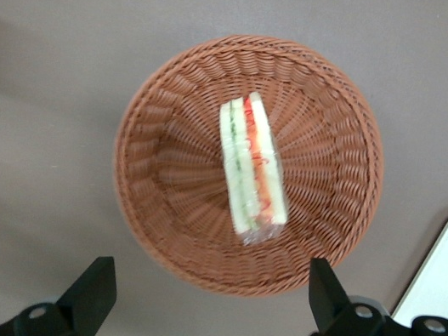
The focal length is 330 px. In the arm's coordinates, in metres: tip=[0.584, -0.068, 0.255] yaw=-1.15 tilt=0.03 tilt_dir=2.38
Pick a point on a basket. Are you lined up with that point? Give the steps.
Basket: pixel (153, 204)
Spot straight below the gripper: (230, 184)
Offset right in the image: about -0.097 m
Offset up in the image: about -0.043 m
Image right, in the arm's axes = (cos(yaw), sin(yaw)) = (cos(-1.15), sin(-1.15)) = (0.408, -0.913)
Image up, in the arm's axes = (-sin(yaw), cos(yaw)) = (0.913, 0.408)
Move = offset right * image right + offset up * image up = -0.097 * (0.408, -0.913) + (-0.043) * (0.913, 0.408) = (-0.079, 0.071) m
Target = tip + move = (0.584, -0.068) + (-0.079, 0.071) = (0.505, 0.003) m
Length of the move = sqrt((-0.079)^2 + 0.071^2) = 0.106 m
Lined up (within 0.02 m)? 0.106 >= 0.02, so no
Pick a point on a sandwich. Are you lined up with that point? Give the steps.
Sandwich: pixel (253, 171)
Spot straight below the gripper: (230, 184)
Offset right in the image: about 0.022 m
Offset up in the image: about 0.013 m
Image right, in the arm's axes = (cos(yaw), sin(yaw)) = (cos(-1.15), sin(-1.15)) = (0.408, -0.913)
Image up, in the arm's axes = (-sin(yaw), cos(yaw)) = (0.913, 0.408)
Move = offset right * image right + offset up * image up = 0.022 * (0.408, -0.913) + 0.013 * (0.913, 0.408) = (0.021, -0.015) m
Target = tip + move = (0.584, -0.068) + (0.021, -0.015) = (0.605, -0.083) m
Length of the move = sqrt(0.021^2 + (-0.015)^2) = 0.026 m
Lined up (within 0.02 m)? 0.026 >= 0.02, so no
